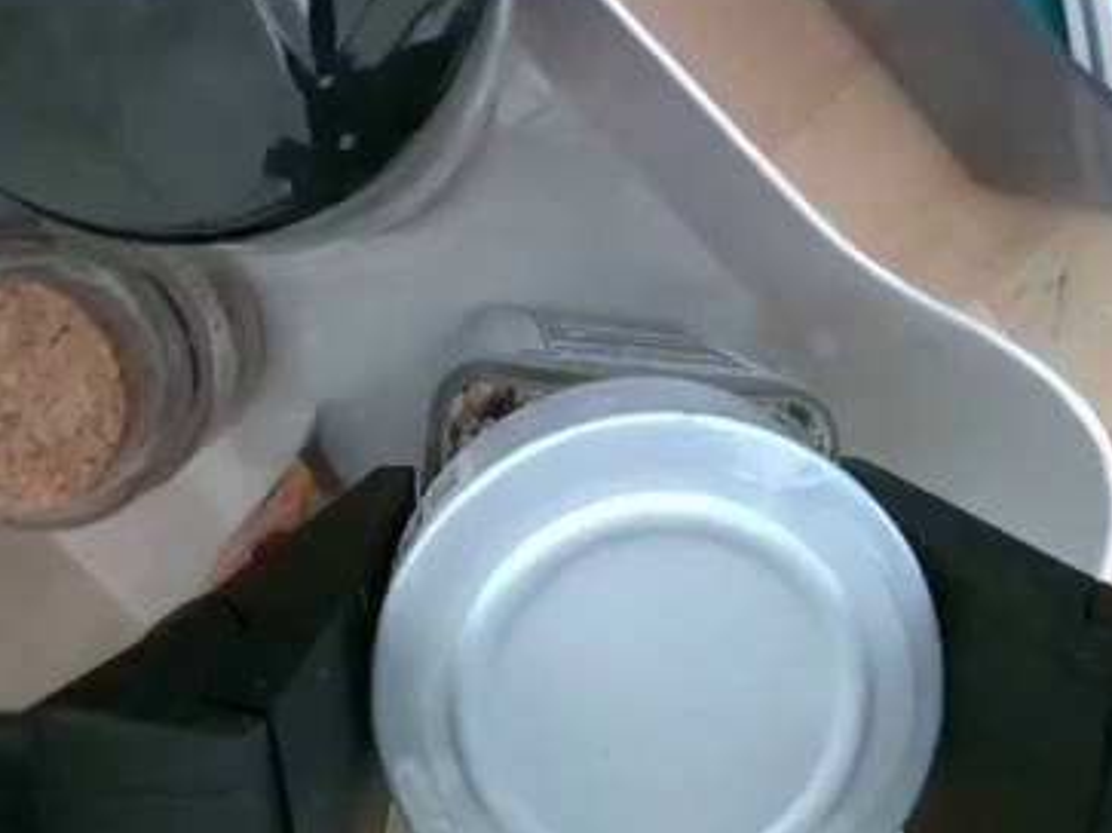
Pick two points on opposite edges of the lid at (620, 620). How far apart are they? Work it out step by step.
Physical size ≈ 4.2 cm
Opposite edges: (381, 620), (932, 620)
Size in the image = 932 - 381 = 551 px
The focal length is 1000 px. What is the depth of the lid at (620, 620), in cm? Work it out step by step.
Distance from the camera = focal length · physical size / size in the image = 1000 · 4.2 / 551 = 7.6 cm
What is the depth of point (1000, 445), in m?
0.12
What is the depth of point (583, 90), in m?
0.17
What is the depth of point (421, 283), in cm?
18.0
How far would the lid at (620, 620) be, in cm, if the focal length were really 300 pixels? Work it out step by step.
Distance from the camera = focal length · physical size / size in the image = 300 · 4.2 / 551 = 2.3 cm
